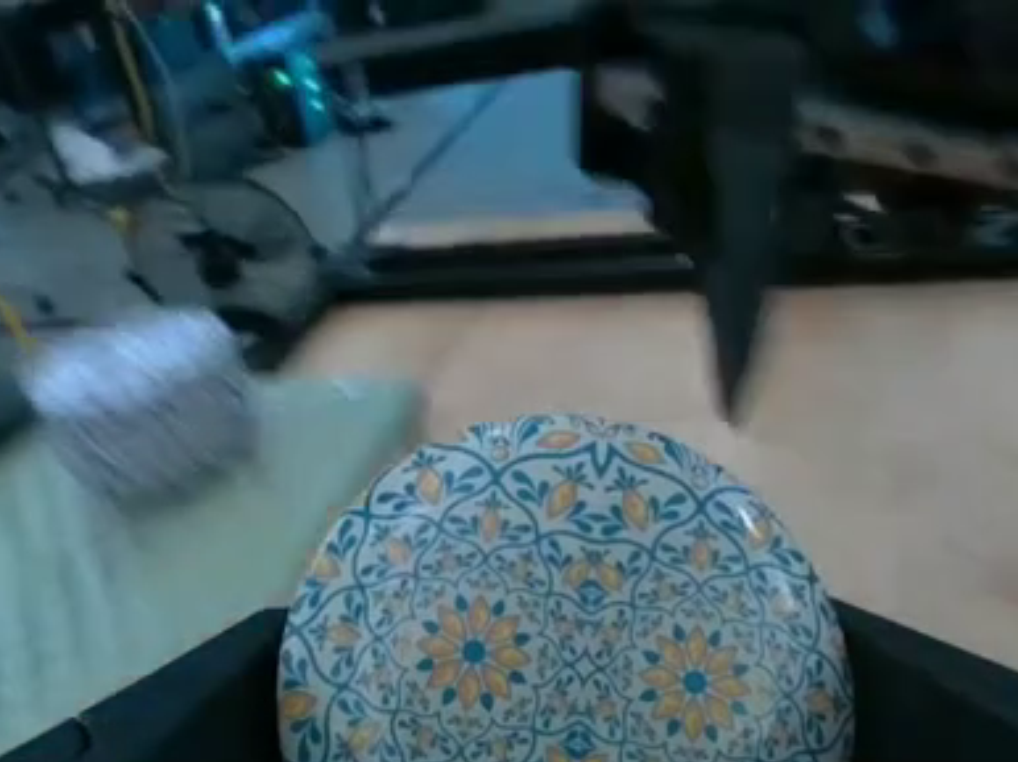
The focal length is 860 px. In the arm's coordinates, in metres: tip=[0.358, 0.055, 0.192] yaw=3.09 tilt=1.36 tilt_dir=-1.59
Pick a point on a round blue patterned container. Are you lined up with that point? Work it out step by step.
Round blue patterned container: at (568, 684)
Where the gripper would land if lowered vertically: (539, 632)
Error right in the image ≈ 0.003 m
Error up in the image ≈ -0.021 m
Image right, in the arm's axes = (cos(yaw), sin(yaw)) = (cos(3.09), sin(3.09)) = (-0.999, 0.052)
Image up, in the arm's axes = (-sin(yaw), cos(yaw)) = (-0.052, -0.999)
Move = error right × image right + error up × image up = 0.003 × (-0.999, 0.052) + (-0.021) × (-0.052, -0.999) = (-0.002, 0.021) m
New position = tip + move = (0.358, 0.055) + (-0.002, 0.021) = (0.356, 0.076) m
Length of the move = √((-0.002)² + 0.021²) = 0.021 m
Lined up (within 0.02 m)? 0.021 ≥ 0.02, so no
